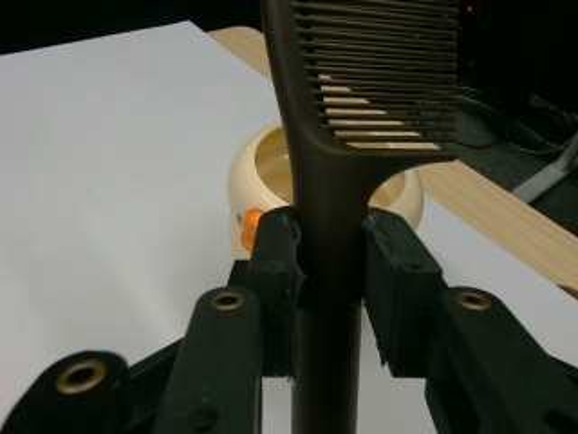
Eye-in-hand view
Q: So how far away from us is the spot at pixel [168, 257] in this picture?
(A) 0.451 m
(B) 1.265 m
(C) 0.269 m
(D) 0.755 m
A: (C) 0.269 m
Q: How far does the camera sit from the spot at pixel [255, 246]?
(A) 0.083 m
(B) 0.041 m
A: (A) 0.083 m
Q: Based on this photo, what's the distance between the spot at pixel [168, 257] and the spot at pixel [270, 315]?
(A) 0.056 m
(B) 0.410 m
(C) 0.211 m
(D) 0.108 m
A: (C) 0.211 m
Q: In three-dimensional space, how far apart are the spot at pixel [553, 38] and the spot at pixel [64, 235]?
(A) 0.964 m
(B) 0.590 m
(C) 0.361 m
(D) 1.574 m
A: (D) 1.574 m
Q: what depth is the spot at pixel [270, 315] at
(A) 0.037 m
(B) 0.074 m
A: (B) 0.074 m
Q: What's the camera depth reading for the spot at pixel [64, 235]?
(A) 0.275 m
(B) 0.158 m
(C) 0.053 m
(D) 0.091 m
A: (A) 0.275 m
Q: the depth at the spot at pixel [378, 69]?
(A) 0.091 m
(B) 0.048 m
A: (A) 0.091 m
